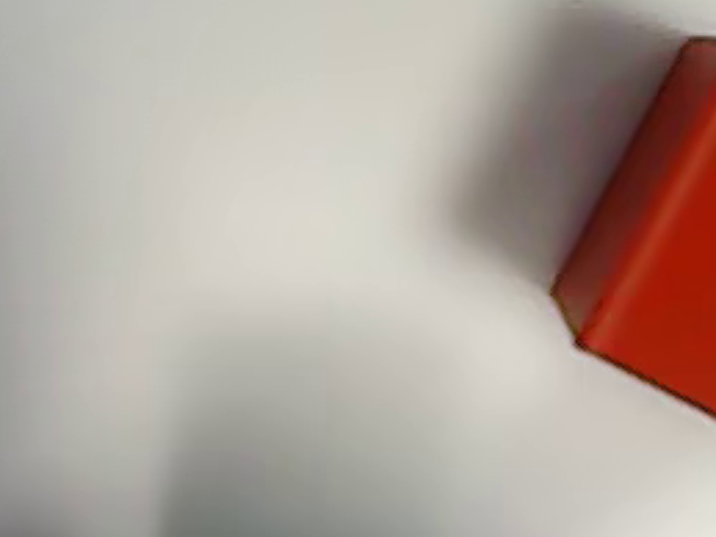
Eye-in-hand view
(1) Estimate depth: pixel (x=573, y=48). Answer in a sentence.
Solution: From the viewpoint of this photo, pixel (x=573, y=48) is 106 millimeters away.
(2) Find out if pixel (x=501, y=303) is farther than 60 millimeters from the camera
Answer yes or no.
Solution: yes
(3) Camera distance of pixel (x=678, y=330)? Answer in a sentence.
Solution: Pixel (x=678, y=330) sits 92 millimeters from the camera.
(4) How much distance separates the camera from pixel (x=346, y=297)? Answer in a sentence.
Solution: The camera sees pixel (x=346, y=297) at a depth of 107 millimeters.
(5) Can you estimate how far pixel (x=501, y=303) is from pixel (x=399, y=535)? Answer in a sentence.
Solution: The vector from pixel (x=399, y=535) to pixel (x=501, y=303) has a length of 18 millimeters.
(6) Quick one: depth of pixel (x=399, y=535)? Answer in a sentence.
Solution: Pixel (x=399, y=535) appears at a camera distance of 108 millimeters.
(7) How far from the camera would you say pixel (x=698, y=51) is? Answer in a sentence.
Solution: Measured from the camera, pixel (x=698, y=51) is 100 millimeters away.
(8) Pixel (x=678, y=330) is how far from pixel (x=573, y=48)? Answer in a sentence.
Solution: The real-world distance between pixel (x=573, y=48) and pixel (x=678, y=330) is approximately 24 millimeters.
